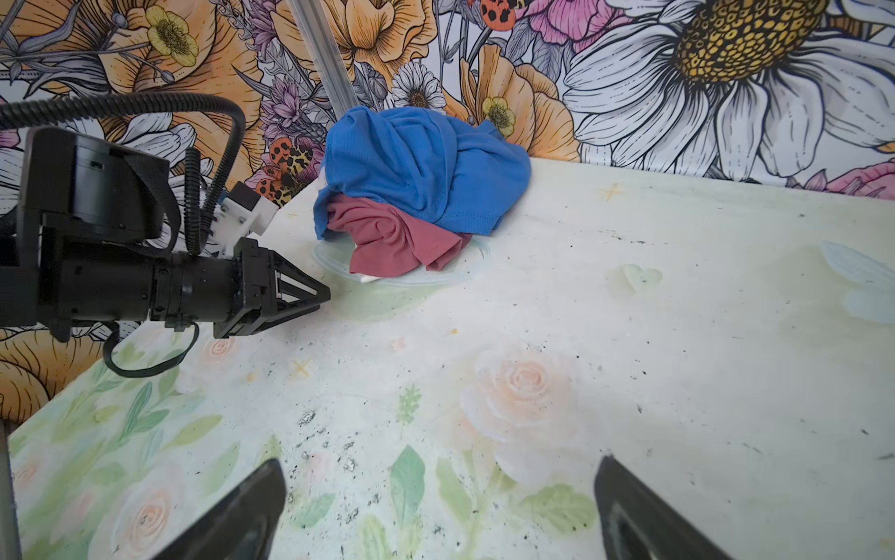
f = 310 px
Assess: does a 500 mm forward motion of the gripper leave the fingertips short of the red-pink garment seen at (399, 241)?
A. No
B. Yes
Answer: A
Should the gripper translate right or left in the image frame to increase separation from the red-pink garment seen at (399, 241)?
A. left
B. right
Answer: B
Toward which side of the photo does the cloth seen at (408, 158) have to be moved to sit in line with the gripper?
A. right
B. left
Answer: A
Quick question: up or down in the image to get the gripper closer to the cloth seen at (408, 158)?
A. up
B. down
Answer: A
